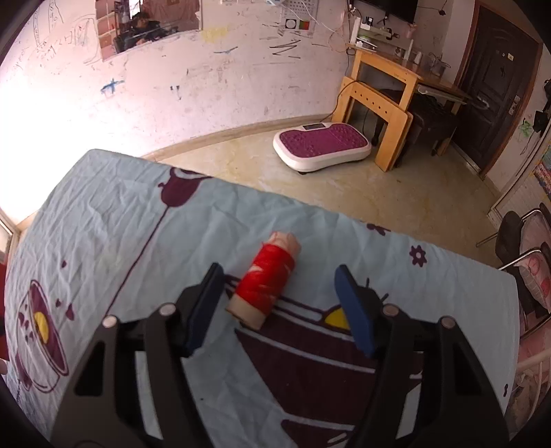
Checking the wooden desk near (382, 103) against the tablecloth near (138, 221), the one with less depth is the tablecloth.
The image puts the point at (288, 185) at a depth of 119 cm.
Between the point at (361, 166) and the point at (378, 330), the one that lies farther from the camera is the point at (361, 166).
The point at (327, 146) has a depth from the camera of 125 cm.
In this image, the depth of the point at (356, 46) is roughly 106 cm.
